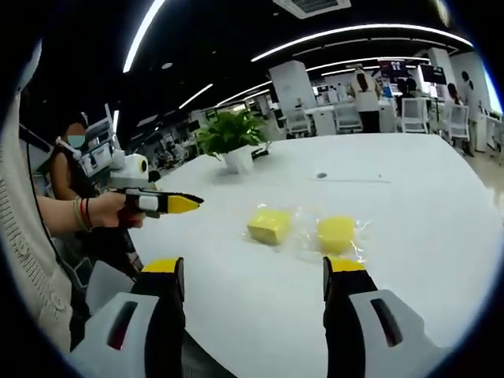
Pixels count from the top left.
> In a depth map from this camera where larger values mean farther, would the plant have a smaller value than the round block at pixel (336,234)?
no
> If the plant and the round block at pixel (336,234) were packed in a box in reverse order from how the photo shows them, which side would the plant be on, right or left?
right
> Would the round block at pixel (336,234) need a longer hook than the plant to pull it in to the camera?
no
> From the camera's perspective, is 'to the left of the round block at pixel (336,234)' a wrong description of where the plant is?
no
